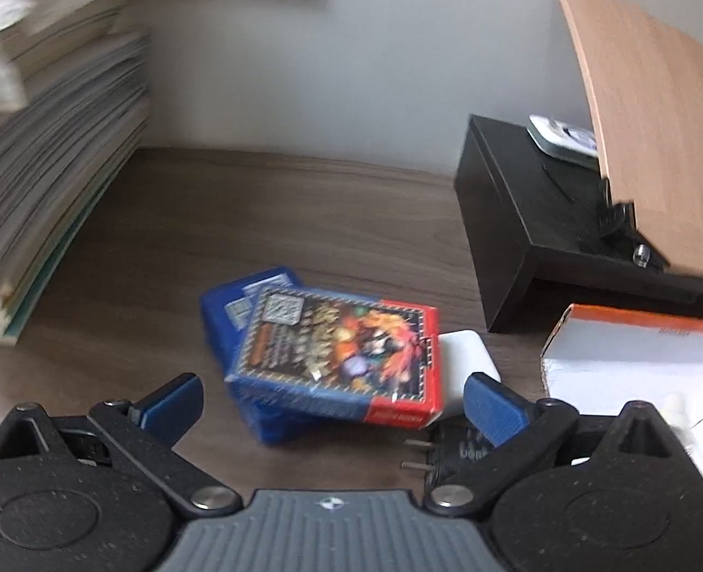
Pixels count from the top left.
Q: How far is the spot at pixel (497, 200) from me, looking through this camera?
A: 26.2 cm or so.
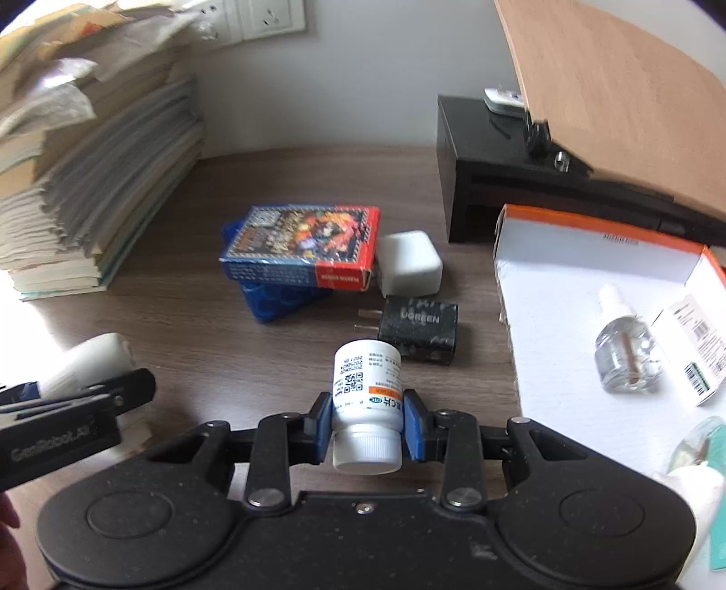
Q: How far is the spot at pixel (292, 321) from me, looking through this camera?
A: 22.1 cm or so.
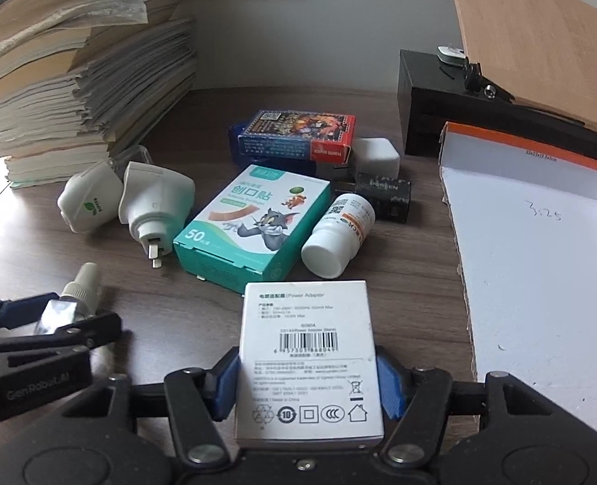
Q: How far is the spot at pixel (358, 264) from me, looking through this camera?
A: 23.0 cm or so.
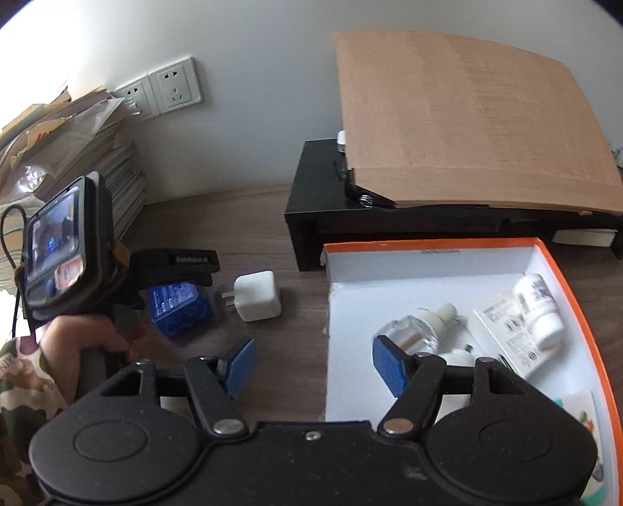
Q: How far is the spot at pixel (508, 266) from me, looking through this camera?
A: 25.7 cm or so.
